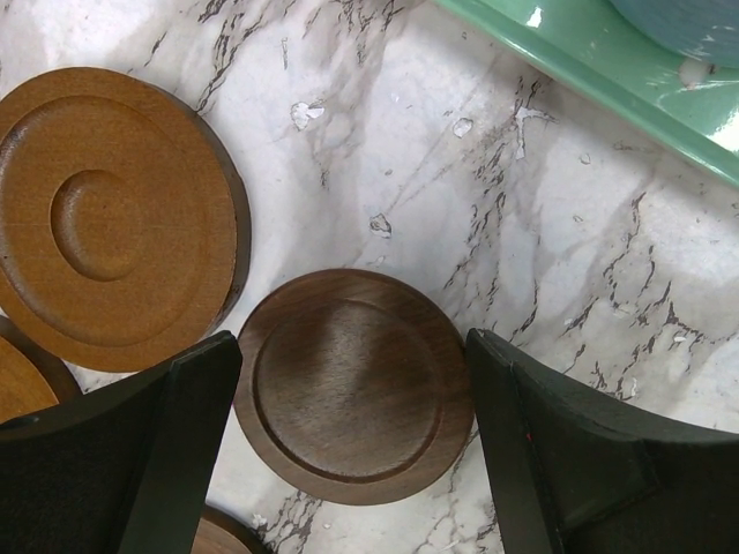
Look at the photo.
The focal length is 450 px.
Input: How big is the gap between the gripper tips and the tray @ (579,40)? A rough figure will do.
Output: 11 centimetres
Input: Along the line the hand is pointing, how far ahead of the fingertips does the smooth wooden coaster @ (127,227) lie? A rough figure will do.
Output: 4 centimetres
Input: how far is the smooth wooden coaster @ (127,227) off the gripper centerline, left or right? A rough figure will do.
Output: 8 centimetres left
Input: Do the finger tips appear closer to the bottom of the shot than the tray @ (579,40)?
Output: yes
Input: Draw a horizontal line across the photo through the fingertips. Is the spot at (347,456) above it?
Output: no
